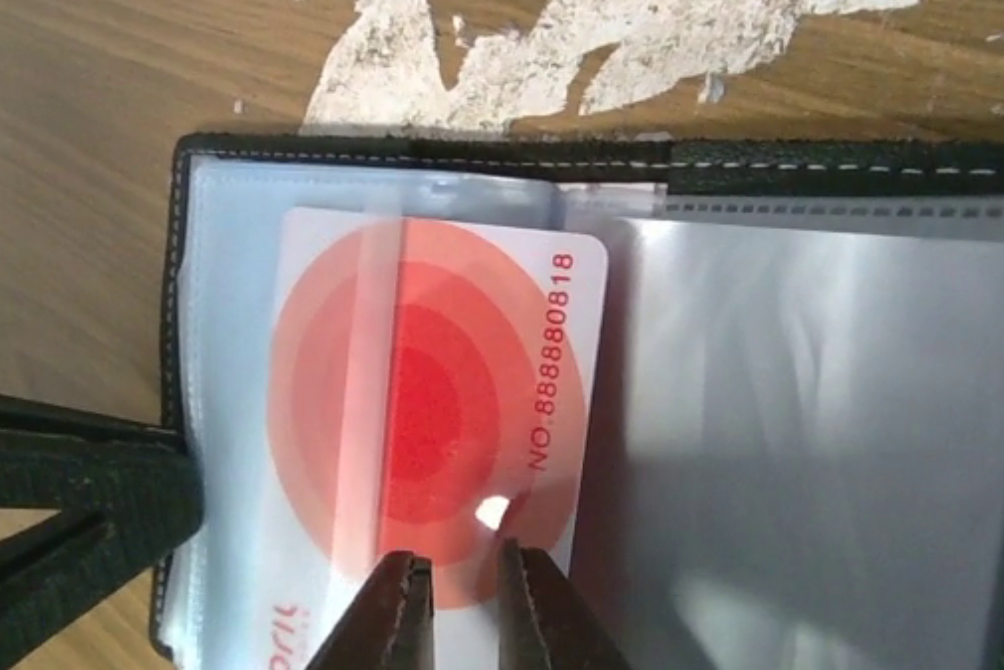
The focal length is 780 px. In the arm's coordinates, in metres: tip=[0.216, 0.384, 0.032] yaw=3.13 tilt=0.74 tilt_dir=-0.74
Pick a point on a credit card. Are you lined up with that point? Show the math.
Credit card: at (434, 352)
Where the gripper would land if lowered straight down: (496, 579)
Gap right in the picture ~ -0.008 m
Gap up in the picture ~ 0.029 m
Picture right, in the arm's axes = (cos(yaw), sin(yaw)) = (cos(3.13), sin(3.13)) = (-1.000, 0.012)
Picture up, in the arm's axes = (-sin(yaw), cos(yaw)) = (-0.012, -1.000)
Move = gap right * picture right + gap up * picture up = -0.008 * (-1.000, 0.012) + 0.029 * (-0.012, -1.000) = (0.008, -0.029) m
New position = tip + move = (0.216, 0.384) + (0.008, -0.029) = (0.224, 0.355) m
Length of the move = sqrt(0.008**2 + (-0.029)**2) = 0.030 m
Lined up (within 0.02 m)? 0.030 >= 0.02, so no
